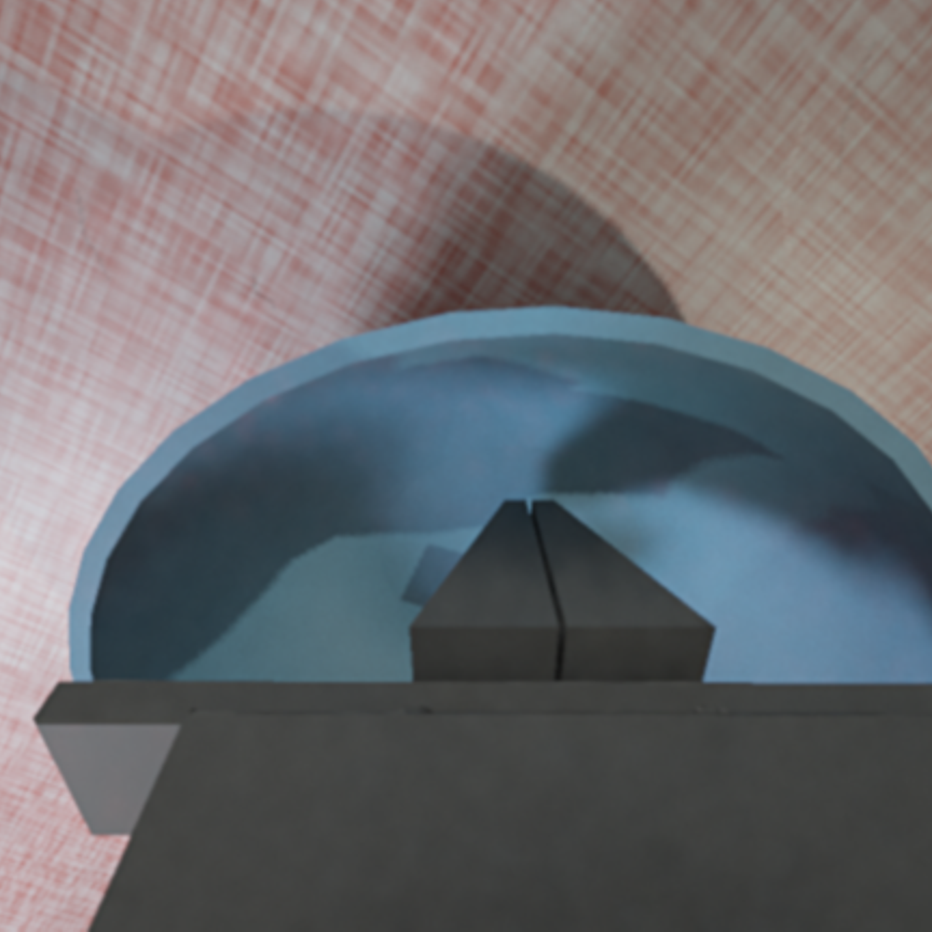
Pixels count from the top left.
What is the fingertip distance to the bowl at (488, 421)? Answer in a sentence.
The bowl is located 21 millimeters from the end effector's fingertips.
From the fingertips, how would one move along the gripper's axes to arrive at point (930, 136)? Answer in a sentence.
To touch point (930, 136), the robot must shift its gripper 62 millimeters right, 68 millimeters up and 10 millimeters forward.
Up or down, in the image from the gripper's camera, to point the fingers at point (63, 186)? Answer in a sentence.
To face point (63, 186) head-on, the arm should shift in its camera frame up.
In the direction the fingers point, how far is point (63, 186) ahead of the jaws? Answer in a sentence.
In the pointing direction, the distance still to close between the jaws and point (63, 186) is 9 millimeters.
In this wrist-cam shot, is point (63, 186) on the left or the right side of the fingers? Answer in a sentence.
In the photo, point (63, 186) is found to the left of the gripper.
